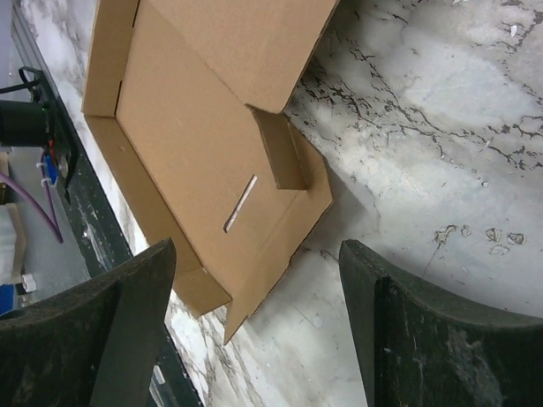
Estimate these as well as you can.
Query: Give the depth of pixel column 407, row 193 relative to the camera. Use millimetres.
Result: Roughly 145 millimetres.
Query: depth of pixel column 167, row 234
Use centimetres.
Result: Roughly 27.0 centimetres.
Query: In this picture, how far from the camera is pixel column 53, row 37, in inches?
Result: Roughly 18.5 inches.
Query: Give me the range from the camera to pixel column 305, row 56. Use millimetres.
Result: Roughly 128 millimetres.
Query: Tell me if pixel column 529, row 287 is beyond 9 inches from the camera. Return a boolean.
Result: False
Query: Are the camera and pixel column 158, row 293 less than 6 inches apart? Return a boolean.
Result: True
